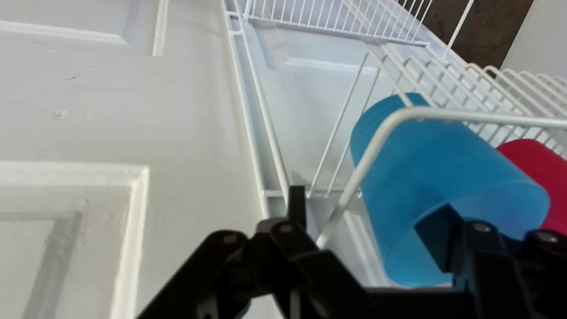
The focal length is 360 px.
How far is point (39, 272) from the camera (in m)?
0.183
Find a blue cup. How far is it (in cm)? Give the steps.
Position in the image: (437, 167)
Edges: (374, 232), (503, 156)
Size in the image = sqrt((503 - 374)**2 + (232 - 156)**2) = 150 px
Physical size ~ 6.4 cm
Depth = focal length * physical size / size in the image = 360 * 6.4 / 150 = 15.4 cm
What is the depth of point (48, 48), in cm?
33.7
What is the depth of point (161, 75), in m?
0.340
